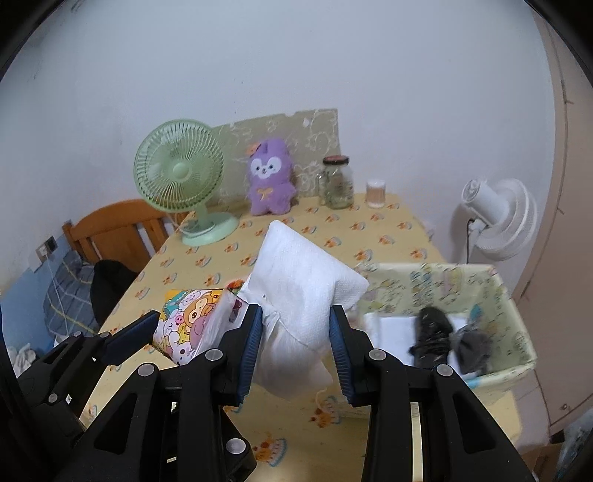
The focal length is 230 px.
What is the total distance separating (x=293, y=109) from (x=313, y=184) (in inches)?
9.81

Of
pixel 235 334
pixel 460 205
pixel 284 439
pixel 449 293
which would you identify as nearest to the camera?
pixel 235 334

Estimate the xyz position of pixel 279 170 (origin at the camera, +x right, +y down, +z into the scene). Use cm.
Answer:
(-4.1, -23.0, 59.9)

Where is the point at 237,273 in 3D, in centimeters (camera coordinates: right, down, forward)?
(-11.5, 3.9, 44.5)

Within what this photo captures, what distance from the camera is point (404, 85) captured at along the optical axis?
1.596 feet

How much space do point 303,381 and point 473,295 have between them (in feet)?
0.880

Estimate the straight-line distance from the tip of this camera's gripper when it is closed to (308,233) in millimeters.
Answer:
416

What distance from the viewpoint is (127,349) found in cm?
10.5

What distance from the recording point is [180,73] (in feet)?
1.602

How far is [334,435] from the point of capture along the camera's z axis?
184mm

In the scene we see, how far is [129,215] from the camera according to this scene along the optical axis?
2.525 feet

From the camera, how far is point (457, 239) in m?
0.761

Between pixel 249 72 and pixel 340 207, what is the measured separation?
1.623ft

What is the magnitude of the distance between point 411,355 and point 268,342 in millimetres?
219

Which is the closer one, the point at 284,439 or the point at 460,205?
the point at 284,439

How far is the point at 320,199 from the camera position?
69.7 cm

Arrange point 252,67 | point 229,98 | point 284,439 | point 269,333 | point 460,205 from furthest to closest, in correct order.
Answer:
point 460,205 > point 229,98 > point 252,67 > point 284,439 > point 269,333

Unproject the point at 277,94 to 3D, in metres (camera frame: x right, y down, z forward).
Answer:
(-0.049, -0.464, 0.548)

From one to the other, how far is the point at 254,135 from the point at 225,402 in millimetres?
702

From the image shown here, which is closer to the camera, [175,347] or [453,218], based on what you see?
[175,347]

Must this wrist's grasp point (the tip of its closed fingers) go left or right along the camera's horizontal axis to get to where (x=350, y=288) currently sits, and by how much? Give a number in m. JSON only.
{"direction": "right", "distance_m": 0.029}

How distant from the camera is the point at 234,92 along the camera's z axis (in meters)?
0.543

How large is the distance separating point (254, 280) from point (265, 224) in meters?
0.485

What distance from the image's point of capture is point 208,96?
21.48 inches

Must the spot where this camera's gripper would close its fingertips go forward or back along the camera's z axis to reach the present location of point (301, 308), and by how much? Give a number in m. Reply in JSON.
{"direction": "back", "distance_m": 0.020}

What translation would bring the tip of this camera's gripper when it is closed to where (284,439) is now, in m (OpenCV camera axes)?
(-0.012, 0.163, 0.058)

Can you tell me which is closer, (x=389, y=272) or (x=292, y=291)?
(x=292, y=291)
